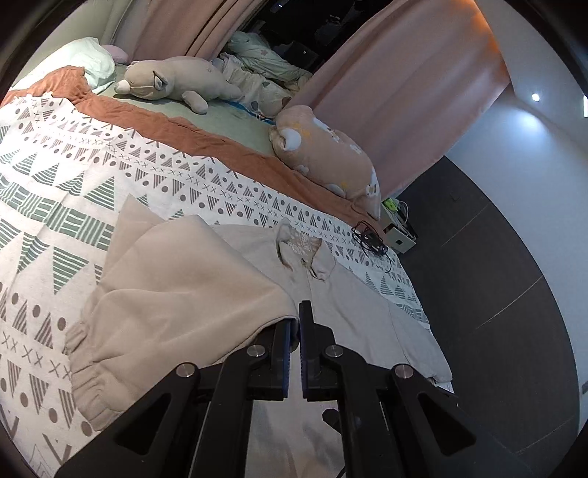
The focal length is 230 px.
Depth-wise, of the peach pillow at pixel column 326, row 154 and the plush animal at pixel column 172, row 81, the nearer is the plush animal.
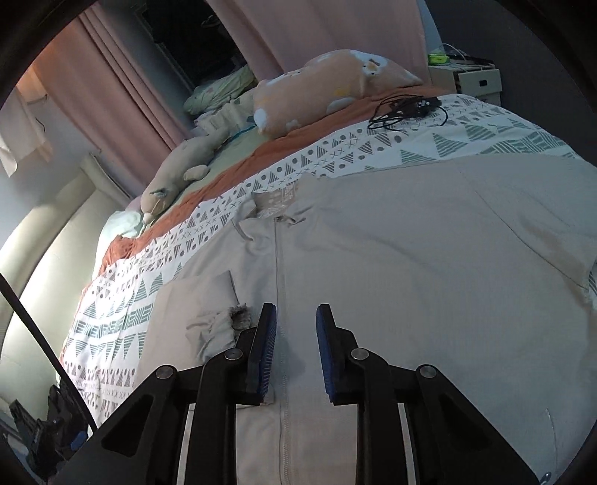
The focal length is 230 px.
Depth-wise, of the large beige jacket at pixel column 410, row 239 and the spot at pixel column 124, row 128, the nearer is the large beige jacket at pixel column 410, row 239.
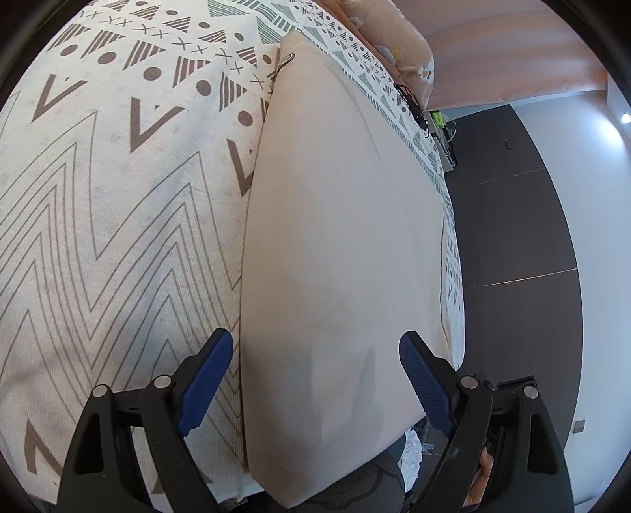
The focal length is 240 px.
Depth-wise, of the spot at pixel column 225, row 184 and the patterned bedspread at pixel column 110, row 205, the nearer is the patterned bedspread at pixel column 110, row 205.
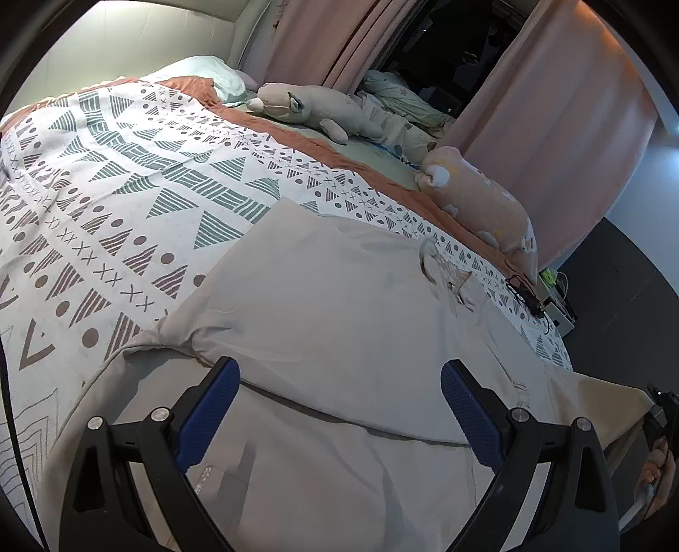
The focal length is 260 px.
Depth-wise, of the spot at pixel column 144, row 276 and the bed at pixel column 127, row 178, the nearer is the spot at pixel column 144, row 276.
